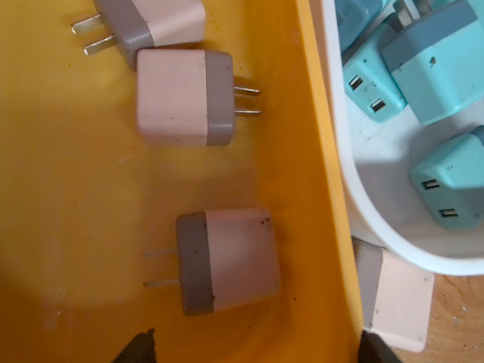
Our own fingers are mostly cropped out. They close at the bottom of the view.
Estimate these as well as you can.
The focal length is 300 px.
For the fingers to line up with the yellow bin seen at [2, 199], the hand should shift 11.9 cm left.
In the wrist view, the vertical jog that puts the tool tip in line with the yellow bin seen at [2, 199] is 1.5 cm up.
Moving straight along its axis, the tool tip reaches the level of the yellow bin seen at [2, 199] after 6.0 cm.
